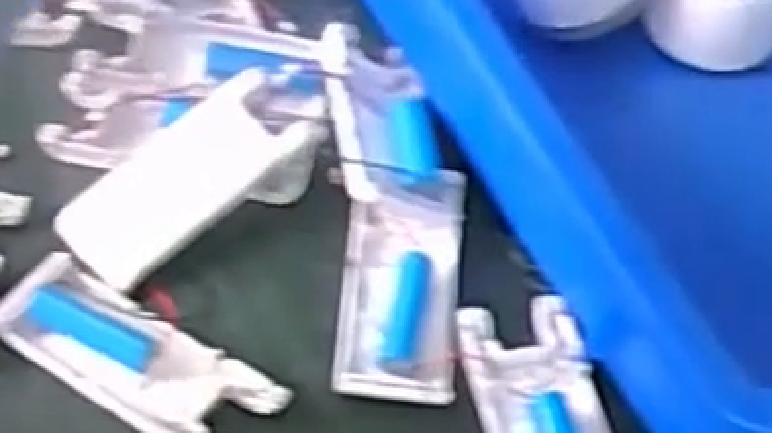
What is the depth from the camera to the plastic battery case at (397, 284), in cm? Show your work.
Edges: (405, 174), (391, 400)
Physical size parallel to the image plane ~ 8.5 cm
Size in the image = sqrt((405 - 391)**2 + (400 - 174)**2) = 226 px
Focal length ~ 1300 px
Distance from the camera = focal length * physical size / size in the image = 1300 * 8.5 / 226 = 48.9 cm
